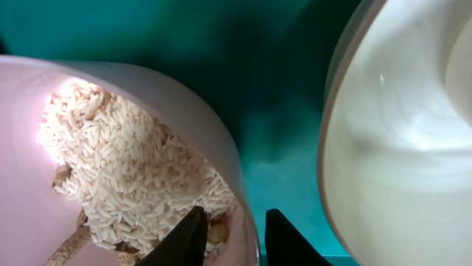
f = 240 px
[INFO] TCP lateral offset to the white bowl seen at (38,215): 9.4 centimeters left.
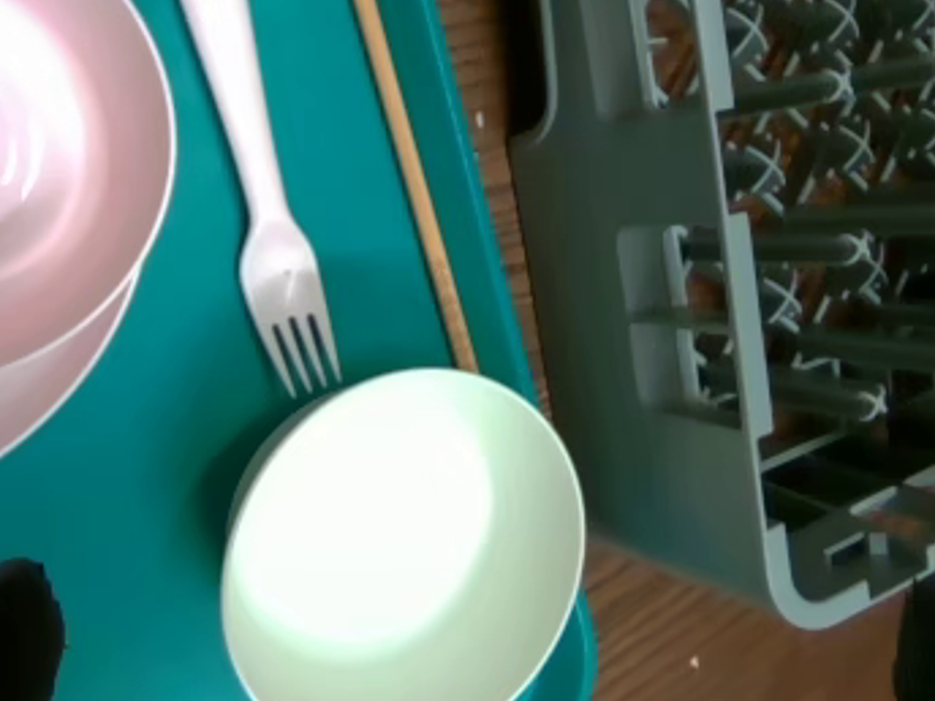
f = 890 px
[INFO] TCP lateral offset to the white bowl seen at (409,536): 2.5 centimeters left.
